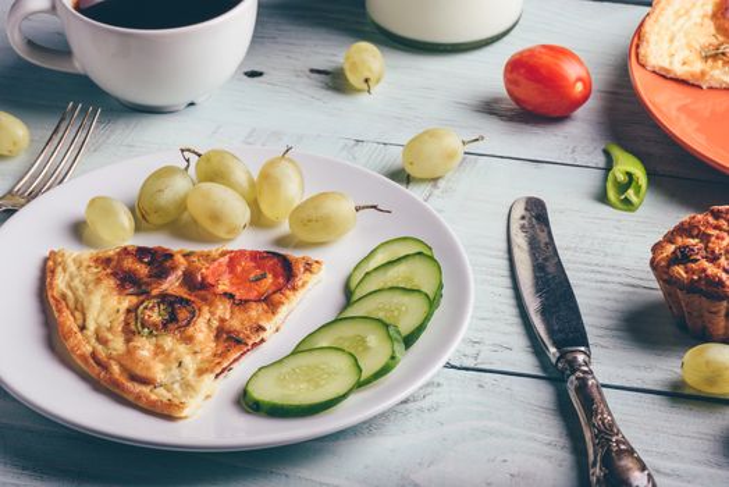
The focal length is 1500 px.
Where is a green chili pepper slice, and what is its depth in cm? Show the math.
Position in the image: (625, 180)
Edges: (618, 145), (630, 210)
Apparent size = √((630 - 618)² + (210 - 145)²) = 66 px
Physical size ≈ 3.4 cm
Distance from the camera = focal length × physical size / apparent size = 1500 × 3.4 / 66 = 77.3 cm
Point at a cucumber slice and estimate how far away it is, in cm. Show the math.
Position in the image: (302, 383)
Edges: (241, 401), (359, 368)
Apparent size = √((359 - 241)² + (401 - 368)²) = 123 px
Physical size ≈ 5.0 cm
Distance from the camera = focal length × physical size / apparent size = 1500 × 5.0 / 123 = 61.0 cm
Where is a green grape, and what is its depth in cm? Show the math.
Position in the image: (434, 153)
Edges: (402, 164), (482, 137)
Apparent size = √((482 - 402)² + (164 - 137)²) = 84 px
Physical size ≈ 4.3 cm
Distance from the camera = focal length × physical size / apparent size = 1500 × 4.3 / 84 = 76.8 cm
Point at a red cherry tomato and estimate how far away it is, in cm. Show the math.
Position in the image: (547, 80)
Edges: (504, 71), (591, 89)
Apparent size = √((591 - 504)² + (89 - 71)²) = 89 px
Physical size ≈ 4.8 cm
Distance from the camera = focal length × physical size / apparent size = 1500 × 4.8 / 89 = 80.9 cm
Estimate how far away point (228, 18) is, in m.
0.77
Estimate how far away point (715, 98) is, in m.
0.81
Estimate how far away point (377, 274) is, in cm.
66.2
